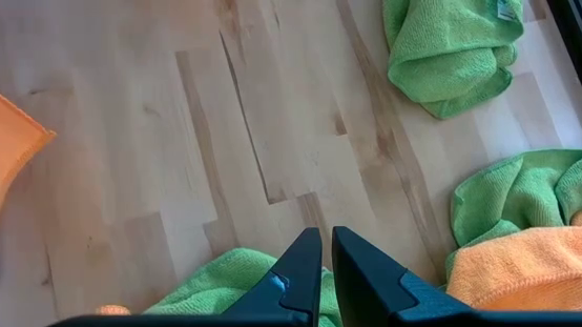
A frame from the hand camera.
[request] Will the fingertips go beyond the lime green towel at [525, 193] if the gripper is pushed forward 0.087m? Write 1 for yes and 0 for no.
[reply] 0
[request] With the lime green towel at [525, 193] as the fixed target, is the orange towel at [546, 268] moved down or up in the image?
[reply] Up
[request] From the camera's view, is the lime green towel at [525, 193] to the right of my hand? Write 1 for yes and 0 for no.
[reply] 1
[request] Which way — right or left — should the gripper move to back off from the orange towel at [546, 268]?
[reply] Left
